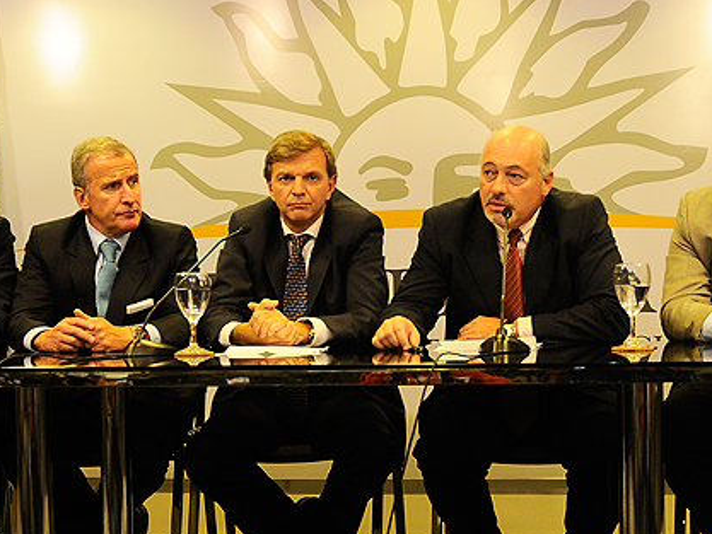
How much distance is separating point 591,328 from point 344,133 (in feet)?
5.32

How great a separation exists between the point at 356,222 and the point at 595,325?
852mm

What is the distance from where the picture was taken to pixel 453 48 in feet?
13.1

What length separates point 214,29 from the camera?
410cm

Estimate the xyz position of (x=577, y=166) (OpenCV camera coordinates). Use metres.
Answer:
(0.87, -0.40, 3.92)

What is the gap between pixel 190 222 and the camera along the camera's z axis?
4108 millimetres

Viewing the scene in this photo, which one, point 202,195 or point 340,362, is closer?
point 340,362

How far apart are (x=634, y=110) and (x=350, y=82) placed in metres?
1.12

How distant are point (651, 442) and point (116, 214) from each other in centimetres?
186

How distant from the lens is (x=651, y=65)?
389 centimetres

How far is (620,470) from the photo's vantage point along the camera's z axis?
2201 mm

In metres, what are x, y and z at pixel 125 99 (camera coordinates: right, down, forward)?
(-0.95, -0.69, 4.14)

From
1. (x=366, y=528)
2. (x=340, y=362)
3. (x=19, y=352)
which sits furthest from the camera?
(x=366, y=528)

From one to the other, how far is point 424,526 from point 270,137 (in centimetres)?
167

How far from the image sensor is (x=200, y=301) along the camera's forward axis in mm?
2404

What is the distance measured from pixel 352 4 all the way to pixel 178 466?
6.68ft

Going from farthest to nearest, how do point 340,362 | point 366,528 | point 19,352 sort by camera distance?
1. point 366,528
2. point 19,352
3. point 340,362

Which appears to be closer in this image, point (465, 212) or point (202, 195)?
point (465, 212)

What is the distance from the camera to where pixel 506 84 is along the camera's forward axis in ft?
13.0

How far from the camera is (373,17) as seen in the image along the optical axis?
4030 millimetres

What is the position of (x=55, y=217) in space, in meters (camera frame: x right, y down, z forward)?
(-1.25, -0.21, 4.17)

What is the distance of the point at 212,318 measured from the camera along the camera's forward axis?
299 cm
